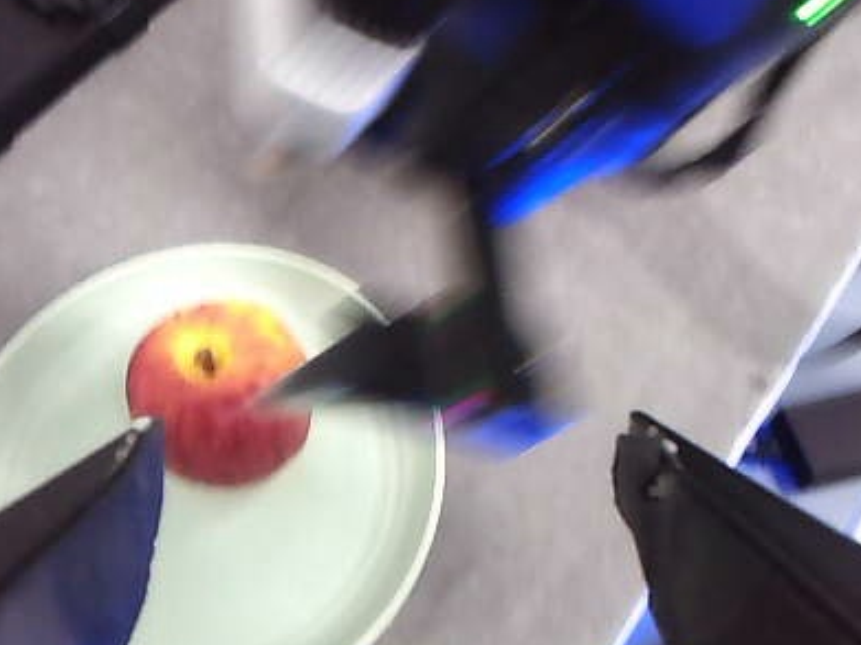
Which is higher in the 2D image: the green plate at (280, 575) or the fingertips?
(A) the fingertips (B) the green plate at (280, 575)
(A) the fingertips
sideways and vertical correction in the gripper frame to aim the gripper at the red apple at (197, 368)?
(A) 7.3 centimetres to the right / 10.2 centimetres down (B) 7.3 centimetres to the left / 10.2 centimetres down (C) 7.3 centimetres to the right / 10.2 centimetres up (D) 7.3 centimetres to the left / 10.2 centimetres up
(B) 7.3 centimetres to the left / 10.2 centimetres down
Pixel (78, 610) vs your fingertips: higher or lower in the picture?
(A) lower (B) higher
(A) lower
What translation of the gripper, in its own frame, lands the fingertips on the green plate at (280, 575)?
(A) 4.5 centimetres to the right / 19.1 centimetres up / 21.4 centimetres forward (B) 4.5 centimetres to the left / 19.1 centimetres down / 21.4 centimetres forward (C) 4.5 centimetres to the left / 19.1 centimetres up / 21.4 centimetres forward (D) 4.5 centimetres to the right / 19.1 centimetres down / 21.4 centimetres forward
(B) 4.5 centimetres to the left / 19.1 centimetres down / 21.4 centimetres forward
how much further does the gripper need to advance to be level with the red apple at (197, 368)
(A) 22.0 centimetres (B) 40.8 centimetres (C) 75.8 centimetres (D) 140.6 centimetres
(A) 22.0 centimetres
